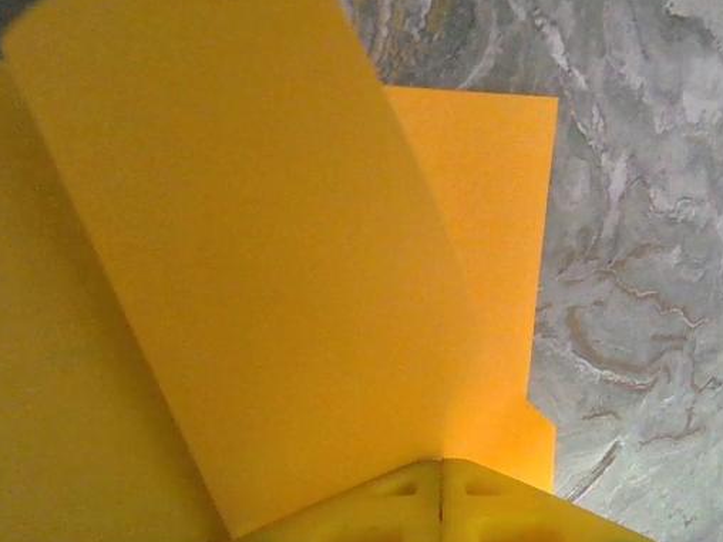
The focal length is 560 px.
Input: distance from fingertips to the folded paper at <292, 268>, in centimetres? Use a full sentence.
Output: Distance from the claw tips to the folded paper at <292, 268> is estimated at 5.0 centimetres.
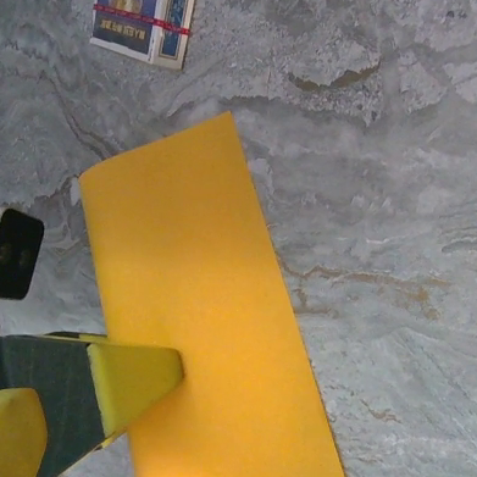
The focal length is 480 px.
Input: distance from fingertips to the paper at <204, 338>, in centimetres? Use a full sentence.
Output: Distance from the claw tips to the paper at <204, 338> is estimated at 14.0 centimetres.
